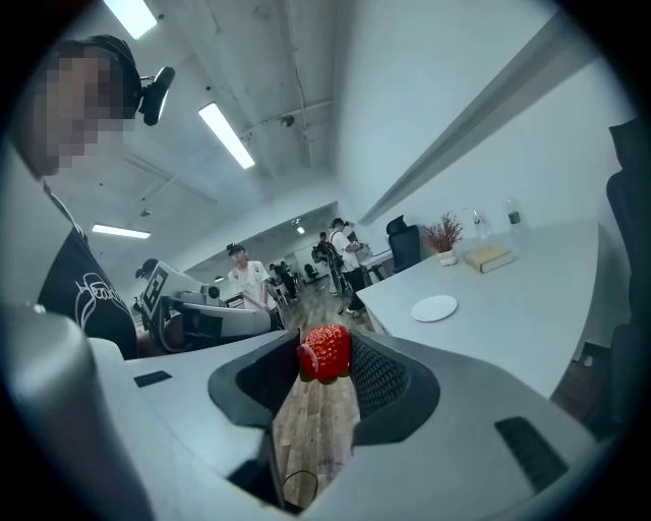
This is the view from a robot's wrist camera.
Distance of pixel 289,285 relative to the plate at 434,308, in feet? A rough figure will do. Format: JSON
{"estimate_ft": 15}
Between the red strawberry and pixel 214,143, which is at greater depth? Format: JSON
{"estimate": "pixel 214,143"}
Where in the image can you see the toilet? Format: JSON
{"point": null}
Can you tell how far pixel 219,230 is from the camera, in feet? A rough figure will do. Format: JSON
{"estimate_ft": 10}
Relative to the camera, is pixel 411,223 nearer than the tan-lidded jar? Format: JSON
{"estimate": null}
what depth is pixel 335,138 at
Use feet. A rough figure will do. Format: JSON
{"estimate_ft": 7}
